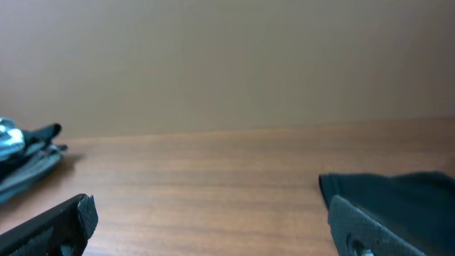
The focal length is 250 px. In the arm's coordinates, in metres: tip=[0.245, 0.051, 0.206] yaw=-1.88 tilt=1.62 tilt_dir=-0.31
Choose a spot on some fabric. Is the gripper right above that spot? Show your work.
Fabric: pixel (417, 200)
Where the gripper would land: below the picture
Gap right in the picture: about 0.244 m
Gap up in the picture: about 0.204 m
Picture right, in the arm's axes = (cos(yaw), sin(yaw)) = (cos(-1.88), sin(-1.88)) = (-0.304, -0.953)
Picture up, in the arm's axes = (-sin(yaw), cos(yaw)) = (0.953, -0.304)
Move = gap right * picture right + gap up * picture up = 0.244 * (-0.304, -0.953) + 0.204 * (0.953, -0.304) = (0.120, -0.295) m
Target = tip + move = (0.245, 0.051) + (0.120, -0.295) = (0.365, -0.244) m
Distance to move = sqrt(0.120^2 + (-0.295)^2) = 0.318 m
Lined up (within 0.02 m)? 0.318 >= 0.02, so no
